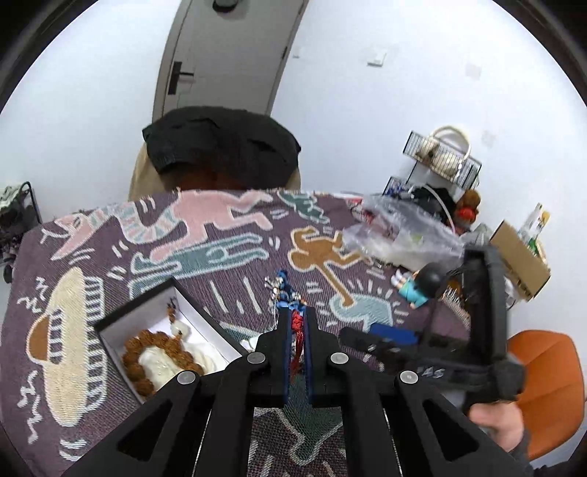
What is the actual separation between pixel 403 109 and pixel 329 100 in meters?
0.477

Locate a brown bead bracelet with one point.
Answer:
(134, 356)

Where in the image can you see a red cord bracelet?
(298, 331)

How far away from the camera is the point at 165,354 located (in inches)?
7.46

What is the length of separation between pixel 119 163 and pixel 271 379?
1723 mm

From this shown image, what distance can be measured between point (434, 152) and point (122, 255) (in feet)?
2.983

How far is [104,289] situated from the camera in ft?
0.722

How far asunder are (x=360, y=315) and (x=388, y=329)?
0.266 ft

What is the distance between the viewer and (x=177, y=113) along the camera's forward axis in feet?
1.617

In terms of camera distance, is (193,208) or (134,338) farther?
(193,208)

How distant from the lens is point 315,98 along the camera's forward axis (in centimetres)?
114.1

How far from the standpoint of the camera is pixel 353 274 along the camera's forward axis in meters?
0.394

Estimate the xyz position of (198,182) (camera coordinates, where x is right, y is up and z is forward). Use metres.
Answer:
(-0.286, 0.214, 0.598)

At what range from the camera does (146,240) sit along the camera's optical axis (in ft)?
1.019

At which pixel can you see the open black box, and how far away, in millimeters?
(206,323), 203 millimeters

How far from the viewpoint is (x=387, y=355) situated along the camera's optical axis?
0.146 meters

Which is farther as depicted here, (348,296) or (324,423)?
(348,296)

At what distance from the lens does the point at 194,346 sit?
21.3 cm

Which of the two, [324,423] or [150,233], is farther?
[150,233]

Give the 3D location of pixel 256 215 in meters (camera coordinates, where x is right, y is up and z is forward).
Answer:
(-0.080, 0.081, 0.452)
